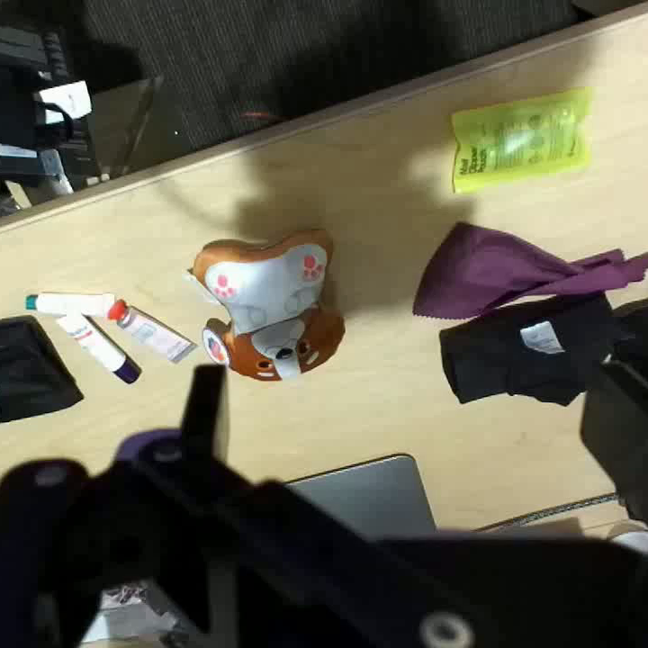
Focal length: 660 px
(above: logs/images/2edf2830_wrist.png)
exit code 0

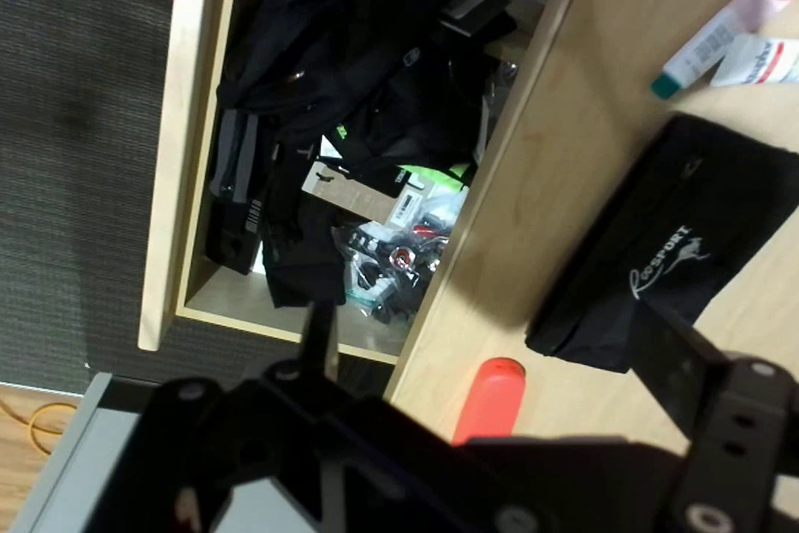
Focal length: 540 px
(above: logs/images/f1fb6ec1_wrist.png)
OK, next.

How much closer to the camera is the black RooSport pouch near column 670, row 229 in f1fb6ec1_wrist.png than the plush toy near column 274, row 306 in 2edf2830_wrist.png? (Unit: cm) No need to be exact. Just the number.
17
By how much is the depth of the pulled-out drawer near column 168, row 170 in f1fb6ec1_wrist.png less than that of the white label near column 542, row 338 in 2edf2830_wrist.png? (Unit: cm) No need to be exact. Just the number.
12
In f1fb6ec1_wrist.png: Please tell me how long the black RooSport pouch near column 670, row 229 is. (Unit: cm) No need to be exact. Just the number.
16
